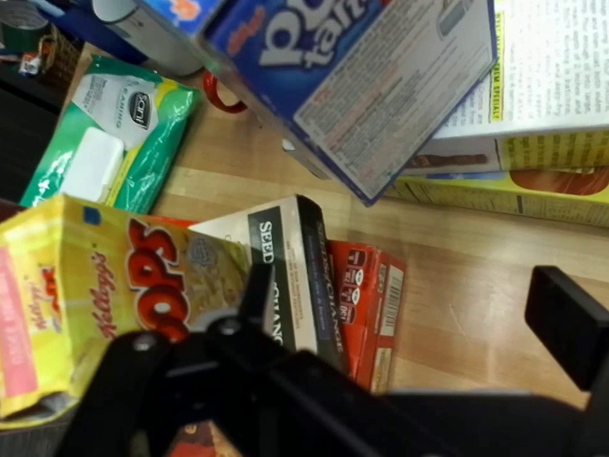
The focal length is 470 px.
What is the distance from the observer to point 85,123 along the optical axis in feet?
1.62

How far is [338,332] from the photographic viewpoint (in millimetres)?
272

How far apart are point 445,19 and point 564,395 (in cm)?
23.0

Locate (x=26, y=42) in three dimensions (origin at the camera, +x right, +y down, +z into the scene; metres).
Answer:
(-0.511, -0.343, 0.872)

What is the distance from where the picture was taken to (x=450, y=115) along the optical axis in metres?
0.22

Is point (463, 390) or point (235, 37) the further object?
point (463, 390)

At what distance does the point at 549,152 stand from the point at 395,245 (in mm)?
137

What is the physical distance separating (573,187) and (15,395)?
263mm

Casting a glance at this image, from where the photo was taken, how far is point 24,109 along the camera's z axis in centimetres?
82.1

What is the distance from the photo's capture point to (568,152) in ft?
0.73

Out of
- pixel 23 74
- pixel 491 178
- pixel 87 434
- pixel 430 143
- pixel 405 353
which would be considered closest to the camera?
pixel 87 434

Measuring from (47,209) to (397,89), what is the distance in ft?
0.44

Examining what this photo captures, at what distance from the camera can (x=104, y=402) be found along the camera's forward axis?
88 mm

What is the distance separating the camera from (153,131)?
0.44 metres

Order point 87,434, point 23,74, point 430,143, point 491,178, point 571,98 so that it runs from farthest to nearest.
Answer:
point 23,74 → point 491,178 → point 430,143 → point 571,98 → point 87,434

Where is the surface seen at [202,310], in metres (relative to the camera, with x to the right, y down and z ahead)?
(-0.048, 0.039, 0.220)

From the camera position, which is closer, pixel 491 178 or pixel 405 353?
pixel 491 178

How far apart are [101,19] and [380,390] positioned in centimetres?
37.0

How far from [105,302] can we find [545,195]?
0.729 feet

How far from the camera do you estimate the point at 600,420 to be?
0.08 meters

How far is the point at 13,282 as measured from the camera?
0.549ft

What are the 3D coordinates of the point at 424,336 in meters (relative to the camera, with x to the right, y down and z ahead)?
(0.082, 0.074, 0.316)

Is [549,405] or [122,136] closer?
[549,405]
